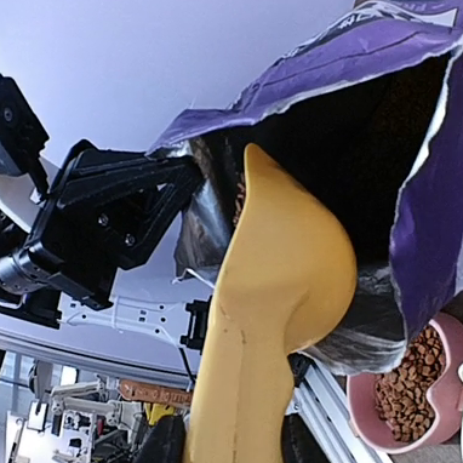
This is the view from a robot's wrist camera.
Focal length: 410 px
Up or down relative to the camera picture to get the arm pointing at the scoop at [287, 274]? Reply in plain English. In the wrist camera frame, the gripper points at the scoop at [287, 274] by going up.
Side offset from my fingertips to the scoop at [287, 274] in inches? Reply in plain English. The arm's lateral step to align the jaws with the scoop at [287, 274] is 0.6 inches right.
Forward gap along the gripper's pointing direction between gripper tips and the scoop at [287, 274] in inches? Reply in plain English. Depth-wise, along the approach, the scoop at [287, 274] lies in front of the fingers by 1.5 inches.
